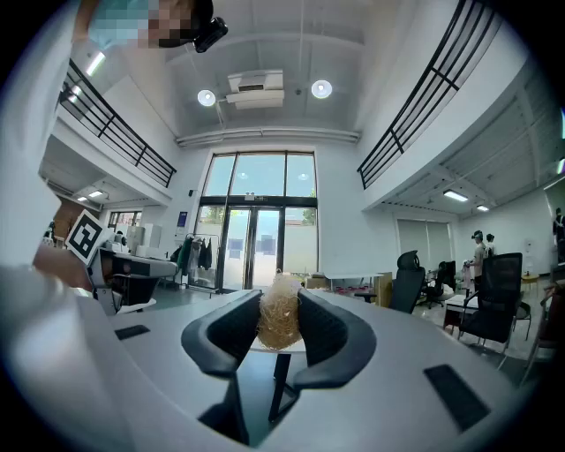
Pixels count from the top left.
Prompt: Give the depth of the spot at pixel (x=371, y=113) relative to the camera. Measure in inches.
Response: approximately 98.4 in

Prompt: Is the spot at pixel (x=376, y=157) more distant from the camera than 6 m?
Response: no

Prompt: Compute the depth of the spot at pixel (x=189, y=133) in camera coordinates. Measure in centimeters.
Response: approximately 371.6 cm

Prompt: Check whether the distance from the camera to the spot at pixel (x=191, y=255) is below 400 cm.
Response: yes

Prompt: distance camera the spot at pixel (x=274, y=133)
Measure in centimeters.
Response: approximately 360.5 cm

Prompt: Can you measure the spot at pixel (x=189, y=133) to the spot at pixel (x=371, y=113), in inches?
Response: approximately 229.7 in

